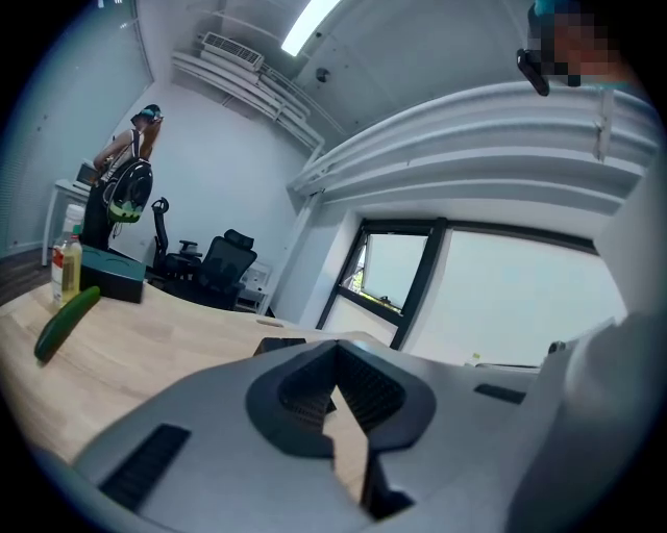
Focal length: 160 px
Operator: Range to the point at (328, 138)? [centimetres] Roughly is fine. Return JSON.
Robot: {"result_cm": 214}
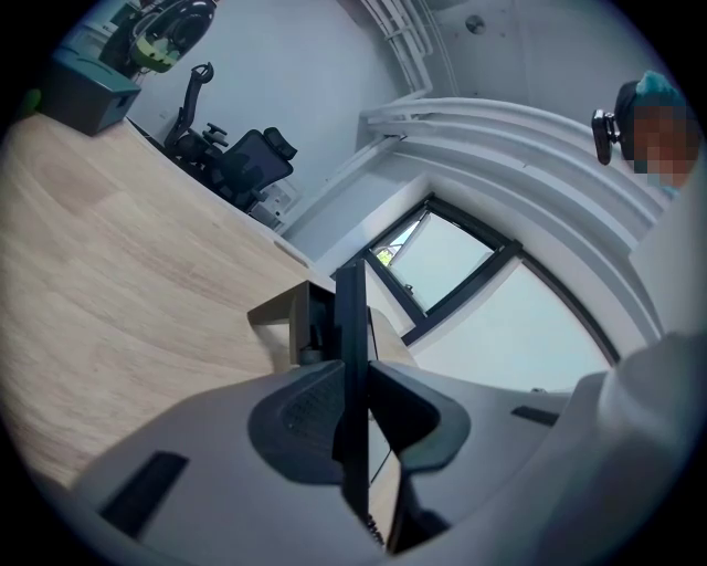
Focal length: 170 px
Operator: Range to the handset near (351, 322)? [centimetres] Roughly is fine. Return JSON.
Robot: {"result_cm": 11}
